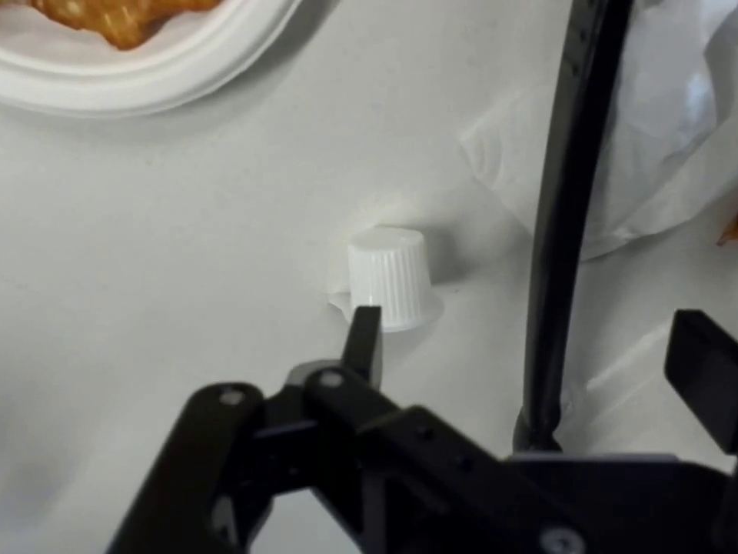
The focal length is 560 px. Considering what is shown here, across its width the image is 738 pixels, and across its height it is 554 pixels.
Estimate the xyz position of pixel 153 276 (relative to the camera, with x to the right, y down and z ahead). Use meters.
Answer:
(-0.081, 0.000, 0.222)

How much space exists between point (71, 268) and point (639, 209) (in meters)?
0.204

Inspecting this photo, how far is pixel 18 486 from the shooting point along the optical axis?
286mm

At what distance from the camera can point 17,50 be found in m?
0.172

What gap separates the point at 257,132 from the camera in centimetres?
19.1

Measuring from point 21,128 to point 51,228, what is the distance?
36mm

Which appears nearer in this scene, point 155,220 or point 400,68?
point 400,68

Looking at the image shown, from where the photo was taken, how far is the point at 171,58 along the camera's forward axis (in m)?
0.168

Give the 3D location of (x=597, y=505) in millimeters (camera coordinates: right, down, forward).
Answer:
(34, 34, 82)

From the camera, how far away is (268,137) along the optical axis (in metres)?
0.191

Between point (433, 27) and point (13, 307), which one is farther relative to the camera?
point (13, 307)

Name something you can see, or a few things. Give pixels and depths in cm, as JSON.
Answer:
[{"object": "small white ribbed cup", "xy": [388, 269], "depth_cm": 18.9}, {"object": "spatula", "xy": [563, 231], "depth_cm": 15.8}]

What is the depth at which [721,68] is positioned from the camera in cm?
13.6

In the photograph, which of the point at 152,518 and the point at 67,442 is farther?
the point at 67,442

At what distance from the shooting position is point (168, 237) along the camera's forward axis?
21.3cm

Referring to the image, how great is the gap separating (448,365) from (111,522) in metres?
0.195

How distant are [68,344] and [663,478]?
0.227m

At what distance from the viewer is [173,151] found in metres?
0.195
